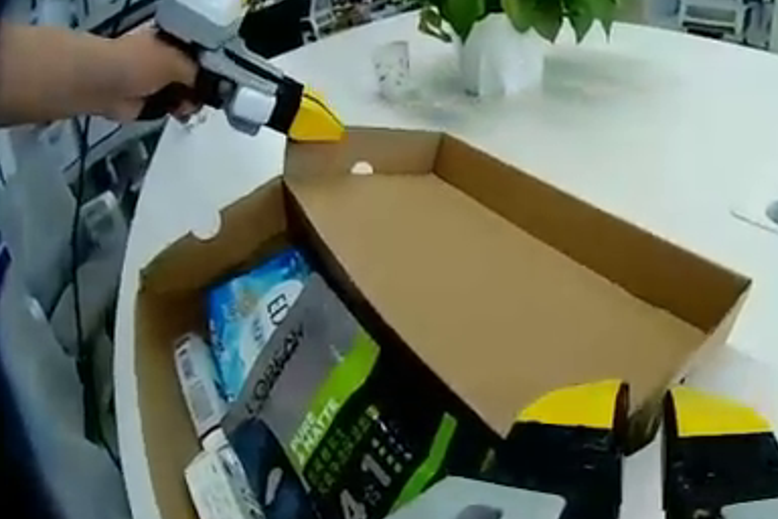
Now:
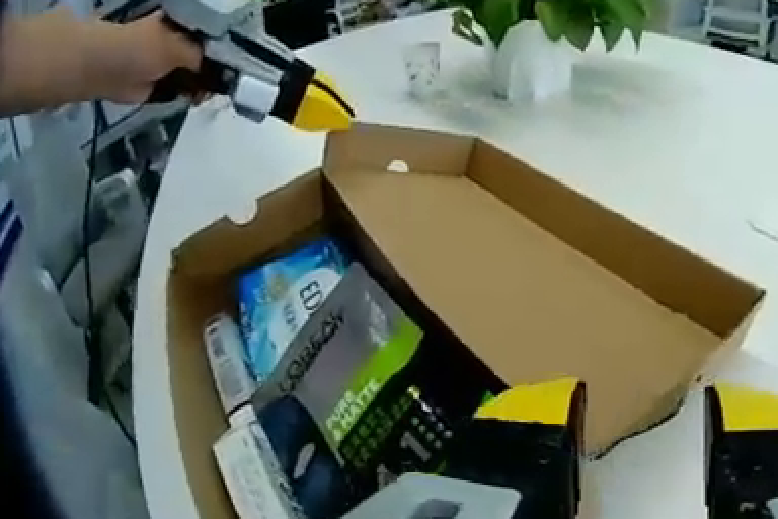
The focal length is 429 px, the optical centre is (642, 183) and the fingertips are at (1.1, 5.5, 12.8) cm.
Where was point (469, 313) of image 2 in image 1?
[431, 320]
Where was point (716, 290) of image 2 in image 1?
[699, 282]
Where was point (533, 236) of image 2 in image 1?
[505, 233]
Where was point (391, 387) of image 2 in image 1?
[350, 407]
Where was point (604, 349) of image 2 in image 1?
[581, 350]
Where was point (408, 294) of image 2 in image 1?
[364, 306]
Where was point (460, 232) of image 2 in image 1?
[424, 234]
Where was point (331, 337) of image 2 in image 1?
[292, 354]
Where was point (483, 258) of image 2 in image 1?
[447, 261]
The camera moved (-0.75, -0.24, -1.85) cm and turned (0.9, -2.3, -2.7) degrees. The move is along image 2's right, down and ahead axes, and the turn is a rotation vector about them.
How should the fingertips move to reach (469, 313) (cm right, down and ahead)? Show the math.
In image 1: (431, 320)
Lens distortion: too large to triangulate
Estimated depth ≈ 18.2 cm
Right of the camera ≈ -8.1 cm
Down from the camera ≈ 6.0 cm
Offset = (right, down, depth) - fingertips = (-8.1, 6.0, 18.2) - (1.1, 5.5, 12.8) = (-9.2, 0.5, 5.4) cm
Would the fingertips close on that exact spot? no
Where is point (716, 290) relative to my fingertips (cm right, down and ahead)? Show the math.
In image 1: (699, 282)
Lens distortion: small
With the camera's turn undone = (699, 282) rotated by (-0.9, 2.3, 2.7) degrees = (712, 293)
Parallax in x = 712 - 716 = -4 px, too small to triangulate
Estimated depth ≈ 26.2 cm
Right of the camera ≈ 4.7 cm
Down from the camera ≈ 6.8 cm
Offset = (right, down, depth) - fingertips = (4.7, 6.8, 26.2) - (1.1, 5.5, 12.8) = (3.6, 1.3, 13.4) cm
Would the fingertips close on that exact spot? no
